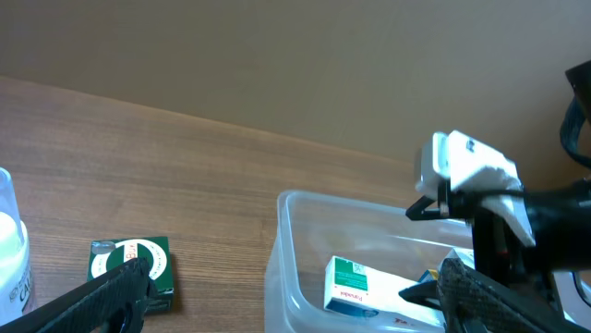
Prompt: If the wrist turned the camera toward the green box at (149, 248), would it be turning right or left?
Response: Left

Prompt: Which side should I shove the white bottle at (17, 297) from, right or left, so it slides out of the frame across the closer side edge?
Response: Right

